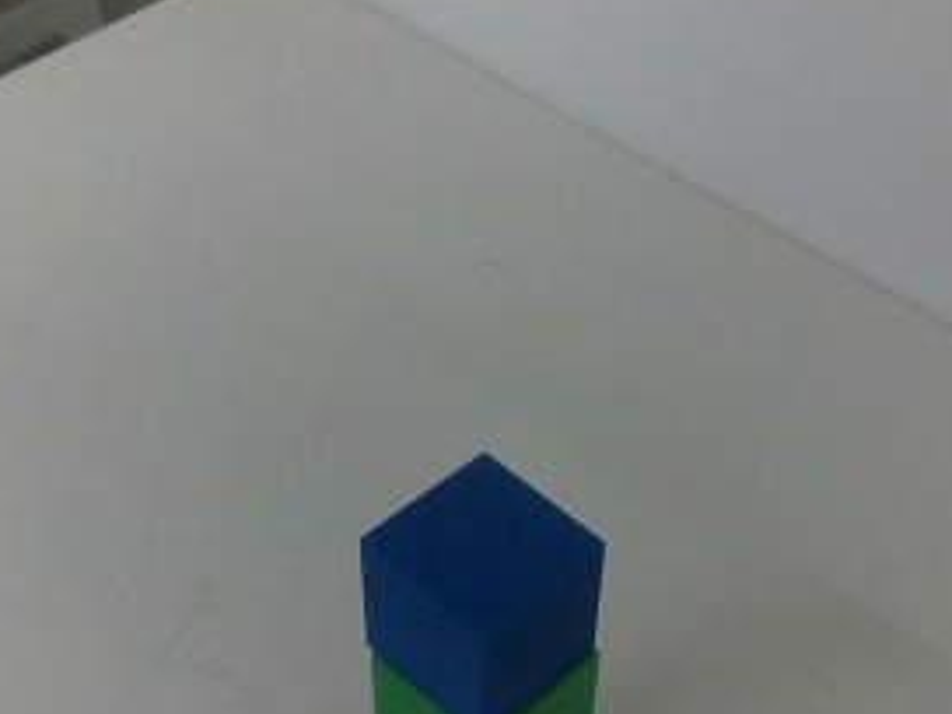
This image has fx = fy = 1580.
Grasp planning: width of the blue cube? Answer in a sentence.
My estimate is 6.7 cm.
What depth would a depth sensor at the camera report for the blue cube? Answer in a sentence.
It's 43.7 cm away.
